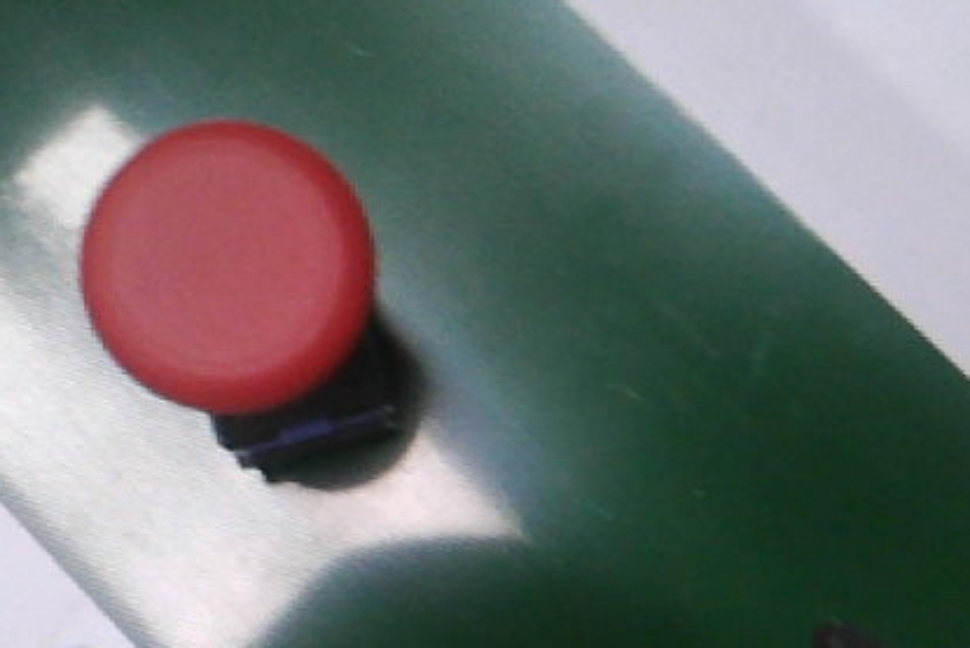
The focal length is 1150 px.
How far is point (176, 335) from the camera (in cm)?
13.7
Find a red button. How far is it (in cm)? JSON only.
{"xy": [227, 272], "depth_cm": 13.9}
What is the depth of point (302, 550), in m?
0.214
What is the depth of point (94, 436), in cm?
21.8
